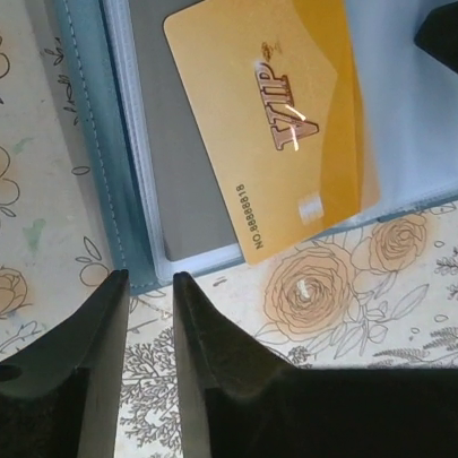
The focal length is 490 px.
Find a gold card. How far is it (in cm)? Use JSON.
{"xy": [260, 45], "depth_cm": 14.2}
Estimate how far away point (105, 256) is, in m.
0.167
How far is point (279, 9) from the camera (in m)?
0.140
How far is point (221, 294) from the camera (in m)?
0.183
